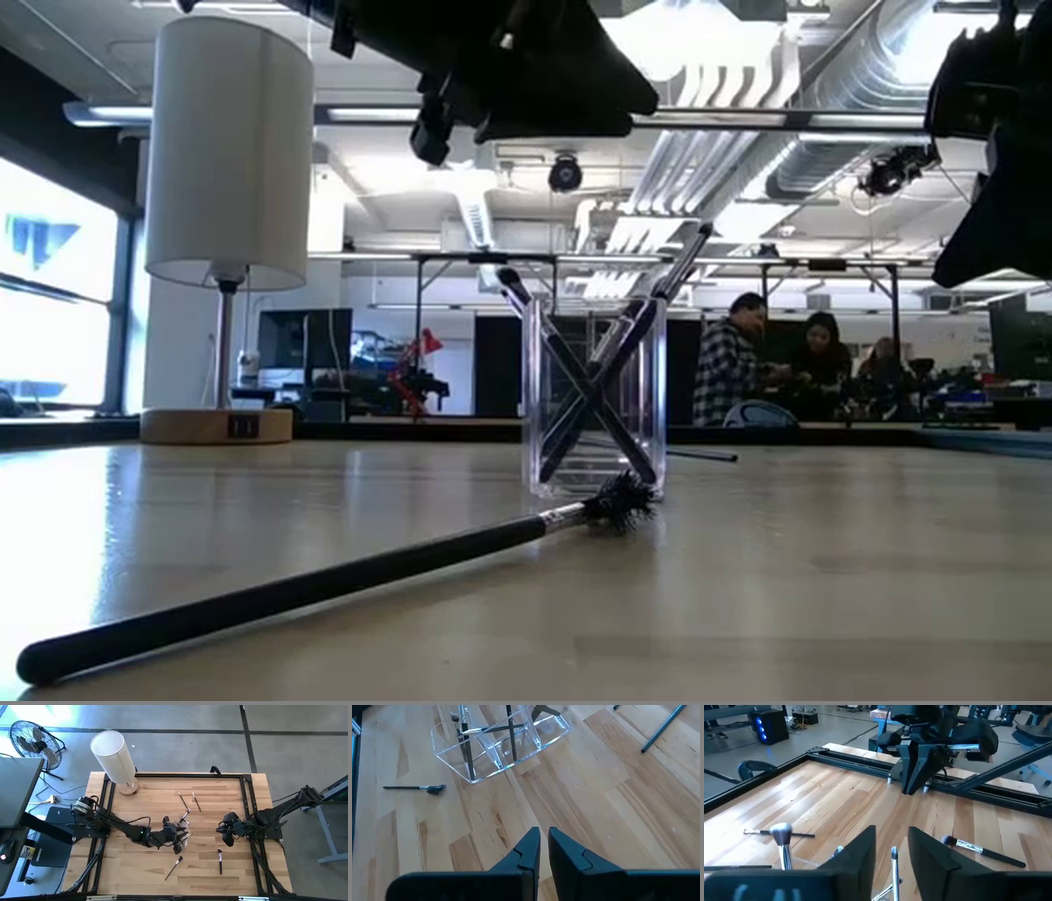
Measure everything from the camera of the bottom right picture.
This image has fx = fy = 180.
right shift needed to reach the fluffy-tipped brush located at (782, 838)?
no

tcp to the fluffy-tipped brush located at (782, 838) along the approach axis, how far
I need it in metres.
about 0.075 metres

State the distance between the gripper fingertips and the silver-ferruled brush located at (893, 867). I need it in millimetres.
about 73 millimetres

